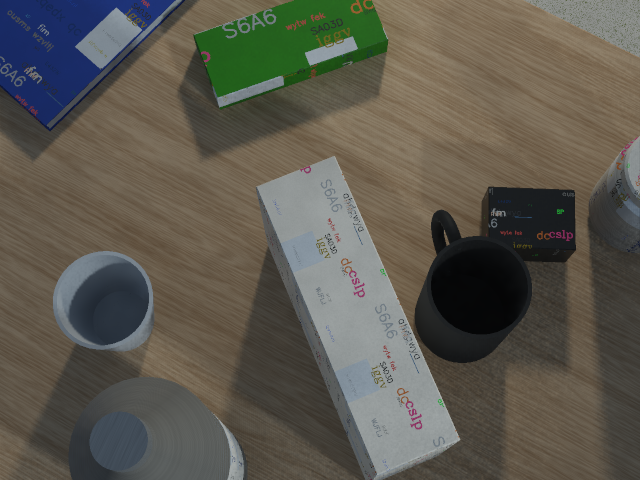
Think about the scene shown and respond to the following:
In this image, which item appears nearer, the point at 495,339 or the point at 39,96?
the point at 495,339

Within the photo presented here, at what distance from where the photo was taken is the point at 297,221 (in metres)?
0.745

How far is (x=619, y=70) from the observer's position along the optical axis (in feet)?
3.099

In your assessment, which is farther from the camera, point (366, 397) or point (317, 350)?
point (317, 350)

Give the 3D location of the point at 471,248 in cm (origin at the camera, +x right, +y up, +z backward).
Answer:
(11.3, -0.6, -81.1)

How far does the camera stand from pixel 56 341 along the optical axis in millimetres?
886

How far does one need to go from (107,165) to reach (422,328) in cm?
30.2

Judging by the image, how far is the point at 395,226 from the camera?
2.983 feet

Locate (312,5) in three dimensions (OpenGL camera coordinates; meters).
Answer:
(-0.006, 0.202, -0.935)

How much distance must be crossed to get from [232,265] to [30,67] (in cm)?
24.7

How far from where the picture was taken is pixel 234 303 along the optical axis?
893mm

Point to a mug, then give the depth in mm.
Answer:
(470, 294), 890 mm

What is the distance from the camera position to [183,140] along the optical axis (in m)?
0.931

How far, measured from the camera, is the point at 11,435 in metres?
0.866

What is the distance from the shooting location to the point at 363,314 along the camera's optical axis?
0.728 m

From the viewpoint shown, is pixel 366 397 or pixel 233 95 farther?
pixel 233 95

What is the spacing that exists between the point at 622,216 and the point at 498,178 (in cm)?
12.2

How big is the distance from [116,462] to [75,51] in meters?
0.484

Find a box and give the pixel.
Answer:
[354, 321]
